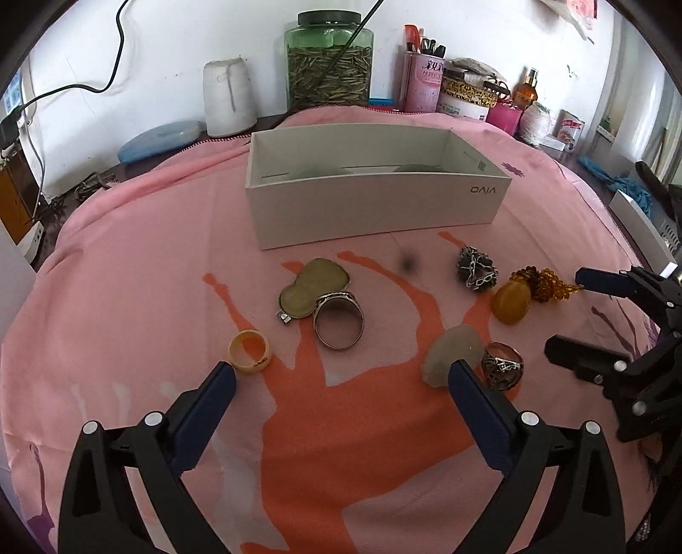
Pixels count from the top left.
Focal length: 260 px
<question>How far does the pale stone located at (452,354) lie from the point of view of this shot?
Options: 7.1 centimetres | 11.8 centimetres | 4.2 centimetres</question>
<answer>11.8 centimetres</answer>
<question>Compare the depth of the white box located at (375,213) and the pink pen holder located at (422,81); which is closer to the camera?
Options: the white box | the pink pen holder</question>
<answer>the white box</answer>
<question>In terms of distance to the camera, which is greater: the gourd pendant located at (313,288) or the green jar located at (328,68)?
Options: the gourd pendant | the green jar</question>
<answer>the green jar</answer>
